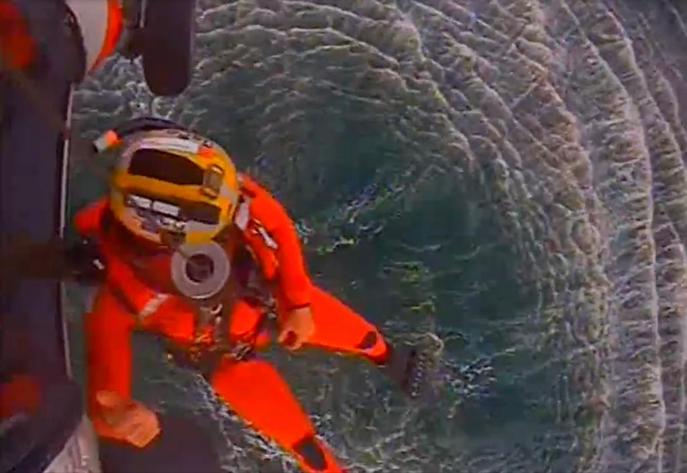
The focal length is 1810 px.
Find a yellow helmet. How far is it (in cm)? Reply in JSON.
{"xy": [174, 187], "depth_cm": 331.7}
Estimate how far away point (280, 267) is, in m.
3.678
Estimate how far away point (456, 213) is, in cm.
415.3
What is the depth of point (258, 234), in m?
3.619
